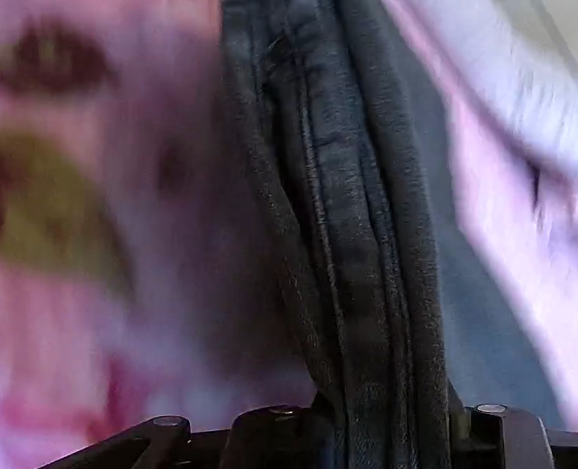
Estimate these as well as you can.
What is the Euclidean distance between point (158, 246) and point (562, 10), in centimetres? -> About 227.4 cm.
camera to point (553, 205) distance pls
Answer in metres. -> The depth is 0.903 m.
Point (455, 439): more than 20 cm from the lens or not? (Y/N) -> N.
